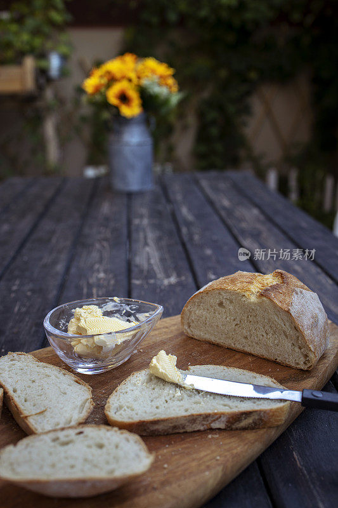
Depth of the butter in glass bowl at column 99, row 331 from the viewer in centimetres?
The depth of the butter in glass bowl at column 99, row 331 is 78.9 centimeters.
Depth-wise, the galvanized metal vase at column 131, row 154 or the bread slice at column 189, row 404: which comes first?
Of the two, the galvanized metal vase at column 131, row 154 and the bread slice at column 189, row 404, the one nearest the camera is the bread slice.
length the bread slice at column 189, row 404 please
Report lengths in centimetres.
Taking its longest dimension, the bread slice at column 189, row 404 measures about 18.9 centimeters.
How long is the butter in glass bowl at column 99, row 331 in reality in centimetres?
The object referred to as the butter in glass bowl at column 99, row 331 is roughly 13.0 centimeters long.
